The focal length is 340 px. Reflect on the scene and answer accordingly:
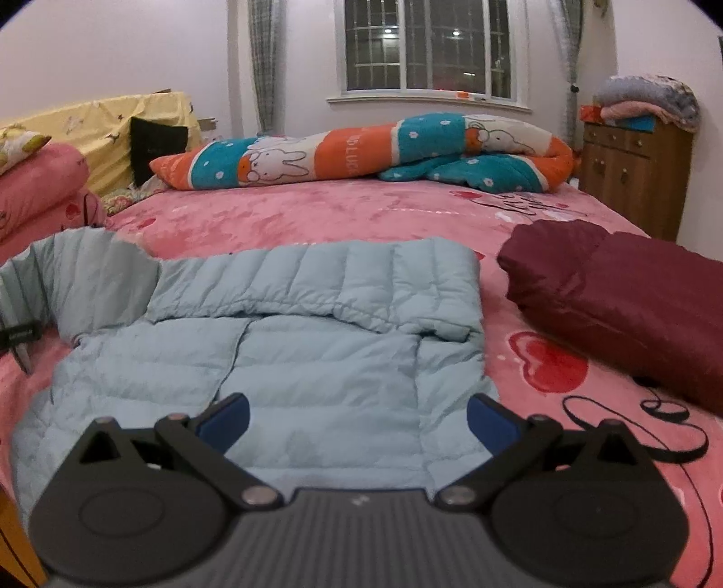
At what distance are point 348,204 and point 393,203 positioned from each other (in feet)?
0.31

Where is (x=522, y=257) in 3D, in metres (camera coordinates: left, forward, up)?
(-0.152, 0.288, 0.056)

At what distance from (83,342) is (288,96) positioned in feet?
8.17

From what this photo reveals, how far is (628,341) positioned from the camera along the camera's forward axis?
0.719 feet

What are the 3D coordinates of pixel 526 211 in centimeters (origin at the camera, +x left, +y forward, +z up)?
(-34.4, 62.0, 21.9)

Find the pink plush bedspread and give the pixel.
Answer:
[316, 216]

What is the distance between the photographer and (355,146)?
87.5 cm

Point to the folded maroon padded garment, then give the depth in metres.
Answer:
[632, 308], 0.218 metres

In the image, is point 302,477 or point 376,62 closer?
point 302,477

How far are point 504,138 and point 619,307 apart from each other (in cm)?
76.9

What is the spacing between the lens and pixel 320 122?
7.150 feet

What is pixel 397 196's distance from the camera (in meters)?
0.71

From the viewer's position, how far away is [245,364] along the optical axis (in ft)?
0.79

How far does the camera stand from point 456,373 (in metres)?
0.24

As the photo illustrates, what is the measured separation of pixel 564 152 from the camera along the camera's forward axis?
0.76 metres

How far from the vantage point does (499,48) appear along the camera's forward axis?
5.568 ft

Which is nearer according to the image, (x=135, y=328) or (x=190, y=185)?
(x=135, y=328)

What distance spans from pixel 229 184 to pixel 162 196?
30.4cm

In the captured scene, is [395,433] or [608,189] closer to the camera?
[395,433]
